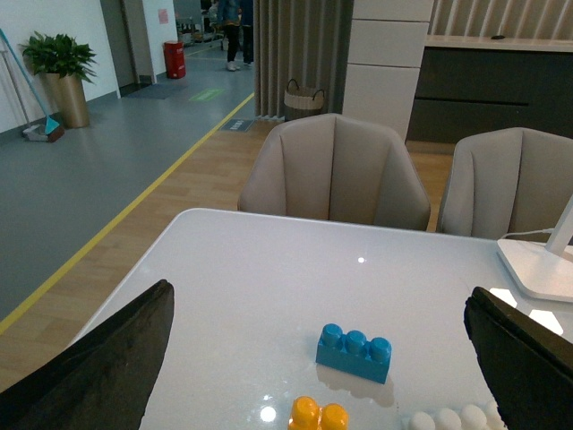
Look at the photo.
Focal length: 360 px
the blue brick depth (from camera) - 45.2 centimeters
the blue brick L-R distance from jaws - 6.9 centimeters right
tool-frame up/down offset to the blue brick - 30.3 centimeters down
